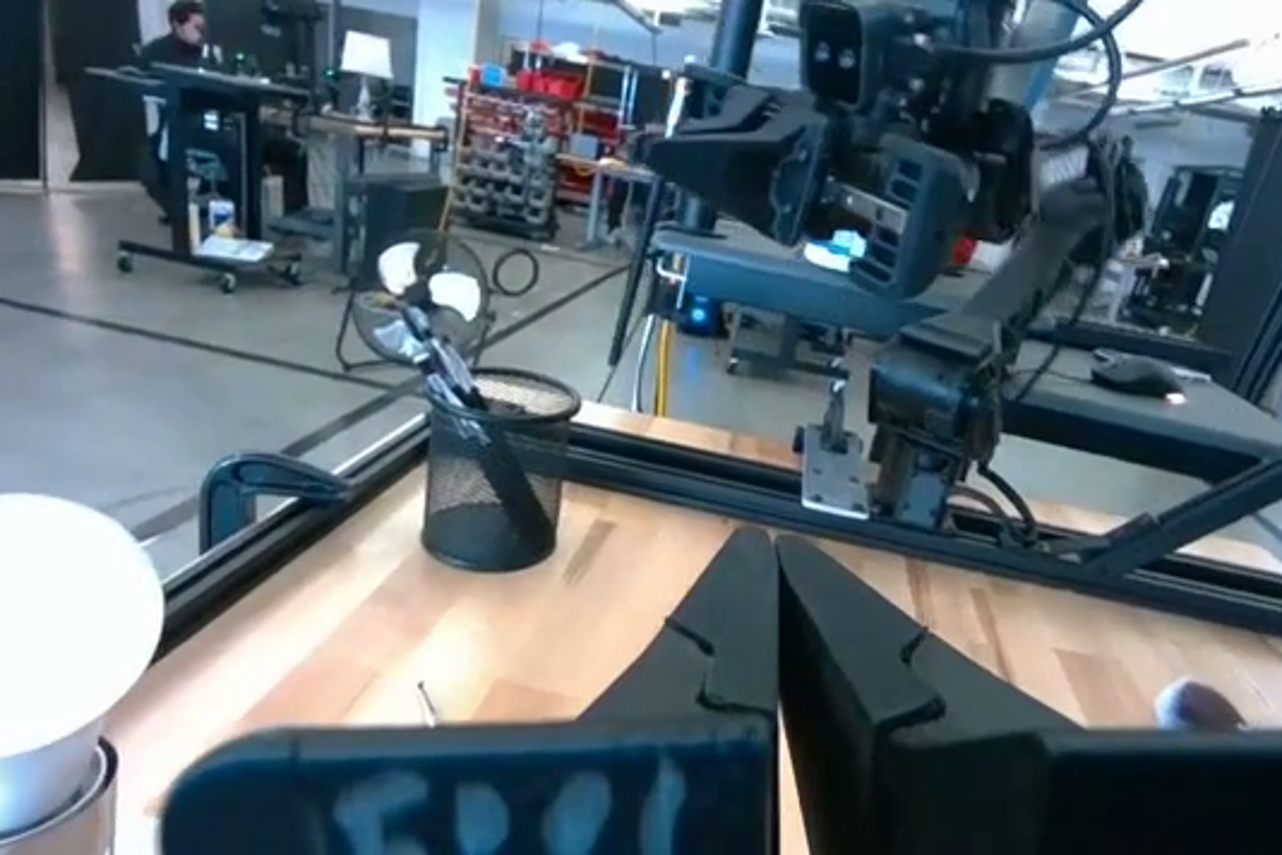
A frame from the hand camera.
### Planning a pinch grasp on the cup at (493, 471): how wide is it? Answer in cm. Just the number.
7.7

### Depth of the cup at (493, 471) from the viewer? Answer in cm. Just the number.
44.7

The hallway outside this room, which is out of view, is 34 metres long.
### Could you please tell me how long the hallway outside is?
34 metres

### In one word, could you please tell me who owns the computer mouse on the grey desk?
Unknown

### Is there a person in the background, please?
Yes, there is.

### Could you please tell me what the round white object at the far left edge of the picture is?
It looks like a white light bulb.

